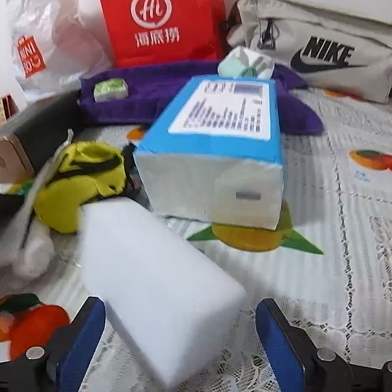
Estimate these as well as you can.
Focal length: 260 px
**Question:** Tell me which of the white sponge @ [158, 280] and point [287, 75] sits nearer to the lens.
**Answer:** The white sponge @ [158, 280]

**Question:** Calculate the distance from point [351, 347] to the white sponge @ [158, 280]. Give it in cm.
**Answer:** 10.6 cm

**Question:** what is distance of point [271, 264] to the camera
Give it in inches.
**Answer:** 5.8 in

